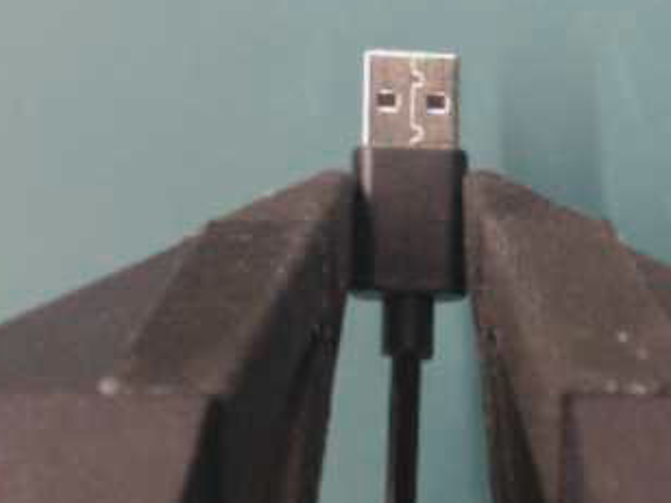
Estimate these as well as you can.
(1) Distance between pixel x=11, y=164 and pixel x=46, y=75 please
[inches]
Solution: 0.5 in
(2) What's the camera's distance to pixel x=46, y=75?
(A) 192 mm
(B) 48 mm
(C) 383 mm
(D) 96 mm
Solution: (A) 192 mm
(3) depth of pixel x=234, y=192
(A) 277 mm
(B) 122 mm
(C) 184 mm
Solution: (C) 184 mm
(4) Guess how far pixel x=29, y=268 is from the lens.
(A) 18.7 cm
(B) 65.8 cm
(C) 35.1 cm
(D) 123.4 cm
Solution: (A) 18.7 cm
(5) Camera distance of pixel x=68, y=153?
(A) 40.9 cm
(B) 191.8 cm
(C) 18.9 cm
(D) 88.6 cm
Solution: (C) 18.9 cm
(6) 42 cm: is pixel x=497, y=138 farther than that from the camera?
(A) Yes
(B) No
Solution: (B) No
